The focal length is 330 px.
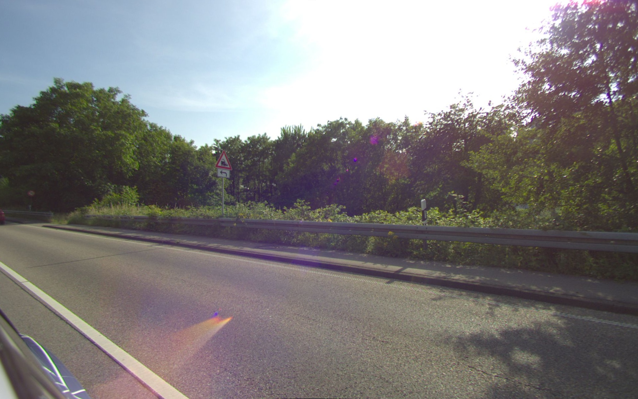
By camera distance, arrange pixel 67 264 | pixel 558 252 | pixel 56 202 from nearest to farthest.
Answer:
pixel 558 252
pixel 67 264
pixel 56 202

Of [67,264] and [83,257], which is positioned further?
[83,257]

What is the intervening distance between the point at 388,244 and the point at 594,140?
4.62 meters

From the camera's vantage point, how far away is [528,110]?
28.7 ft

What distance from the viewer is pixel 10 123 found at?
30810 mm

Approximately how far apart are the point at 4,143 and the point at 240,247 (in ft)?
104

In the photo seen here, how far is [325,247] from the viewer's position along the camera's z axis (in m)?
9.30

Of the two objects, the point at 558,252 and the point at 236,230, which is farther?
the point at 236,230

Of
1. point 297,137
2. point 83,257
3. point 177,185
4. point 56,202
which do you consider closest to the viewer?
point 83,257

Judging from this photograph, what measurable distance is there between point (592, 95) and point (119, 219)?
2101cm

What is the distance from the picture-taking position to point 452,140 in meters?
29.4

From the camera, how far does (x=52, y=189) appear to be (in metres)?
30.9

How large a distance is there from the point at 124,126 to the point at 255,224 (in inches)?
1249

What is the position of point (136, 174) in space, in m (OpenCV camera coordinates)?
(-18.98, -2.49, 35.50)

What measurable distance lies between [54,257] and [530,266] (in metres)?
12.1

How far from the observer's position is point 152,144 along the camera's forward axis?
1493 inches

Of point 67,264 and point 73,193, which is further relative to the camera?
point 73,193

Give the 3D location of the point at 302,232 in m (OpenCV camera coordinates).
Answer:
(-0.33, 0.98, 9.86)

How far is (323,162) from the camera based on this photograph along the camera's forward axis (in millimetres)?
41752

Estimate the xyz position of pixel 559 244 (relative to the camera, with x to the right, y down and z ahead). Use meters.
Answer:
(4.35, 0.79, 5.87)

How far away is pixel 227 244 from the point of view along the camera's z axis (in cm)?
1086

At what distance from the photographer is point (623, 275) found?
524 centimetres

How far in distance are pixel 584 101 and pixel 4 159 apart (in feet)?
125
